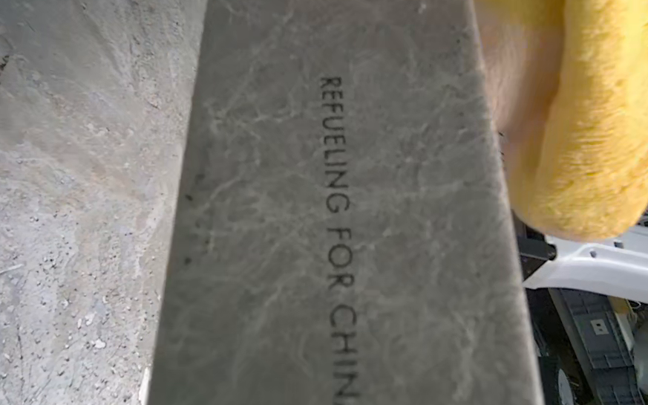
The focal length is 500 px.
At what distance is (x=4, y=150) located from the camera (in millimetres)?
240

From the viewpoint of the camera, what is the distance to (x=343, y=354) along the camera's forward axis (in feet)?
0.299

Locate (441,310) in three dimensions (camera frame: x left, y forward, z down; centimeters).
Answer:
(-2.2, 9.3, 1.9)

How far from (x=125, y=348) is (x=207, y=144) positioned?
188mm

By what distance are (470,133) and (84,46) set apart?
10.00 inches

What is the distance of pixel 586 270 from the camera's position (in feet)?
1.265

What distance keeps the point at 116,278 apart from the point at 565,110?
0.743ft

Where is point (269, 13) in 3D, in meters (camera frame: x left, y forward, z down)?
(0.014, 0.127, -0.045)

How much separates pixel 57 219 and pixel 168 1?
0.562 feet

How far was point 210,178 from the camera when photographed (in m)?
0.106

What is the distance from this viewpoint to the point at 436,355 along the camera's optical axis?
0.296ft

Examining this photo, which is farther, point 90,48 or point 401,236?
point 90,48

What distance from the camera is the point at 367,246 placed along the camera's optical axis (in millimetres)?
99

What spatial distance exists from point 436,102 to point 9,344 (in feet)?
0.687

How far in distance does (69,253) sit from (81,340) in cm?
4.0

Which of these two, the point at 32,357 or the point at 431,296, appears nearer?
the point at 431,296

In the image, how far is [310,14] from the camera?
12.7 centimetres

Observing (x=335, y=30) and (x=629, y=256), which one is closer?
(x=335, y=30)

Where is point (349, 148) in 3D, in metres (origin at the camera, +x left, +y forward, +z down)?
(-0.006, 0.109, -0.011)

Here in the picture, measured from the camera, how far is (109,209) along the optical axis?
273 mm

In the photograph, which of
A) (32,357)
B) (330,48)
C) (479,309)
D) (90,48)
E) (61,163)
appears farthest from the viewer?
(90,48)

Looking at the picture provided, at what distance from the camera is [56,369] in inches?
9.22

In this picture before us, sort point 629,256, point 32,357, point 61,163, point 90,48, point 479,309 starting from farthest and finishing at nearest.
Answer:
point 629,256
point 90,48
point 61,163
point 32,357
point 479,309
